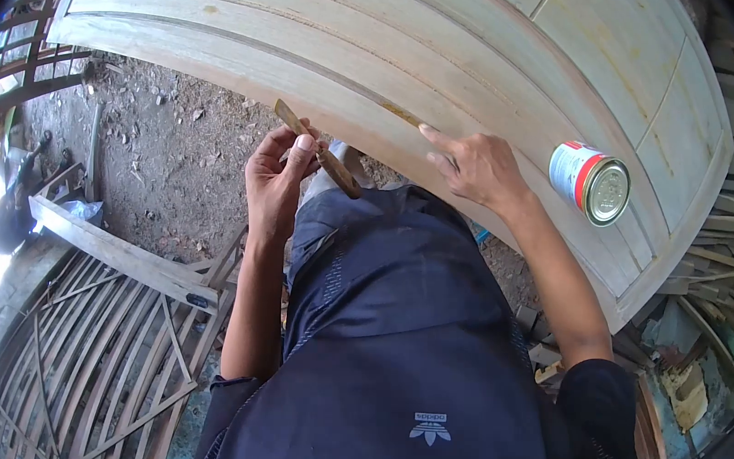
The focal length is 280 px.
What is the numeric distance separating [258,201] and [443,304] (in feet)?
0.730

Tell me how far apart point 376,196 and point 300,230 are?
0.137m

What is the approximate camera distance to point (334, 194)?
45.8cm

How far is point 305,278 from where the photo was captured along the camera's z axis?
35.6 cm

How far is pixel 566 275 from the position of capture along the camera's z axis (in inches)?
11.21

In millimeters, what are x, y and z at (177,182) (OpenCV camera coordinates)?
(-1080, -293, 1337)

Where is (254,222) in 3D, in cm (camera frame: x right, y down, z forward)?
(-12.6, -1.0, 30.0)

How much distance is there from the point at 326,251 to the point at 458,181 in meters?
0.196

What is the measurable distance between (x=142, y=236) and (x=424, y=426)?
2070mm

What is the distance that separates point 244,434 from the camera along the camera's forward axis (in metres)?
0.164

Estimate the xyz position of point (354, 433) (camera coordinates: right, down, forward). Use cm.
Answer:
(-0.8, 13.7, 15.4)

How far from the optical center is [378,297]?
0.284 metres

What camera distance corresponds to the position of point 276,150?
0.318 metres

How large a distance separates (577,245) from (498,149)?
32.8 centimetres

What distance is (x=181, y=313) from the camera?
4.078ft

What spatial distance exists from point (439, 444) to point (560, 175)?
16.13 inches

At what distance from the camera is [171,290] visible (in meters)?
0.994

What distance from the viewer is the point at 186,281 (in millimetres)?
1011
